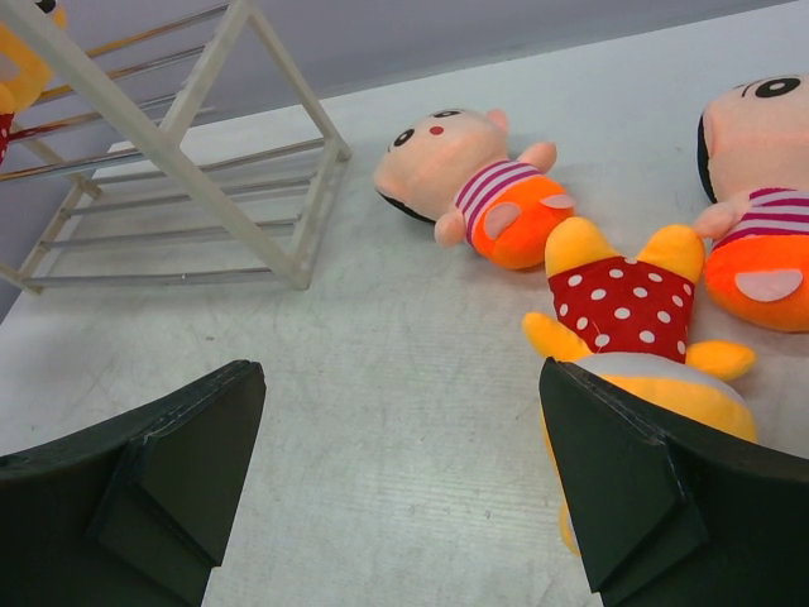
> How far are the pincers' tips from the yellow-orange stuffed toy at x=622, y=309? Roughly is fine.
around 20 centimeters
